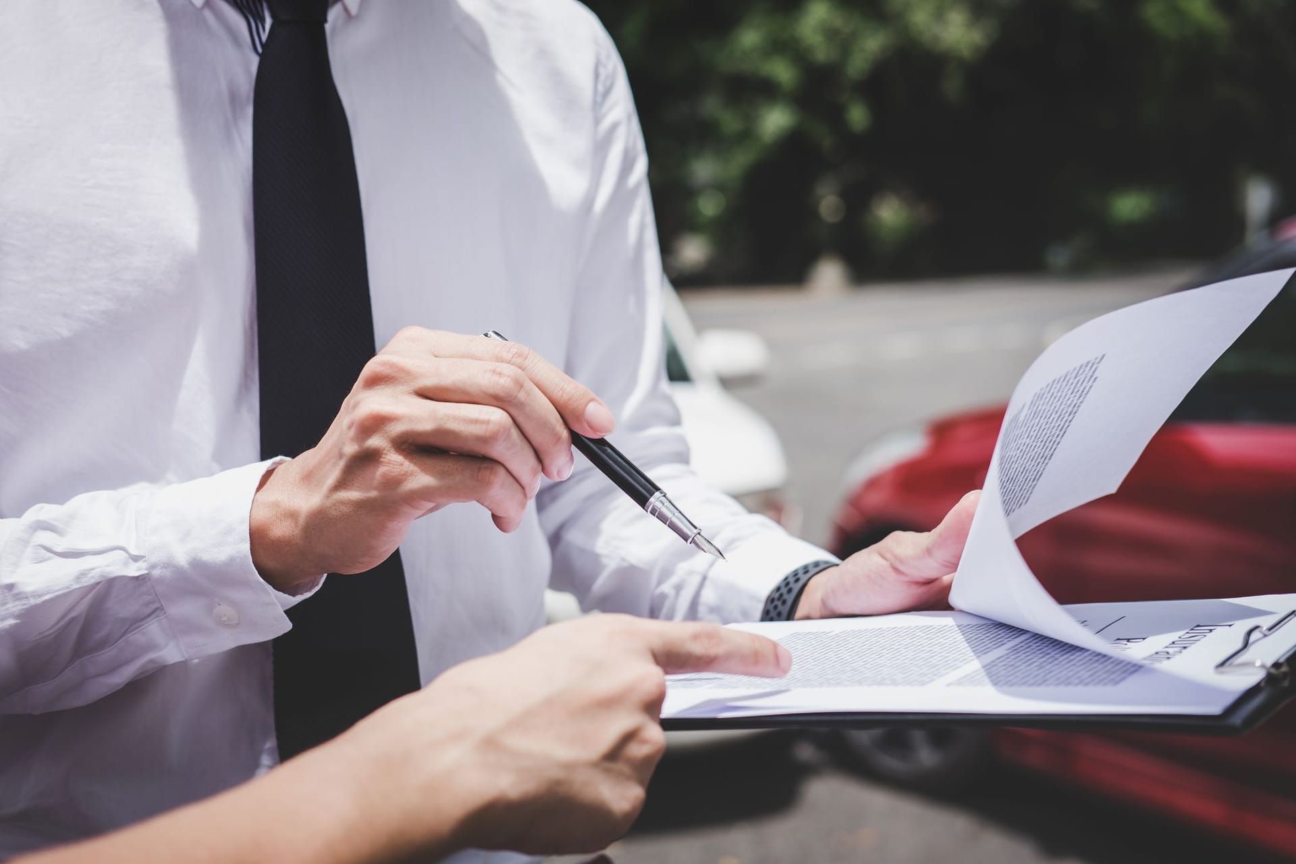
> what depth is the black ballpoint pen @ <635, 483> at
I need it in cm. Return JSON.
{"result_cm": 72.1}
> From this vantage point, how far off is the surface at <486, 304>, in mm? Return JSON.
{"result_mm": 773}
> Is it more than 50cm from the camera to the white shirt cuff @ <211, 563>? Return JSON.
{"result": true}
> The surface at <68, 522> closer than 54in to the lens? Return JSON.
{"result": true}
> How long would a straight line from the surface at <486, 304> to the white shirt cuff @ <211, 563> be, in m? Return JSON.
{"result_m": 0.190}
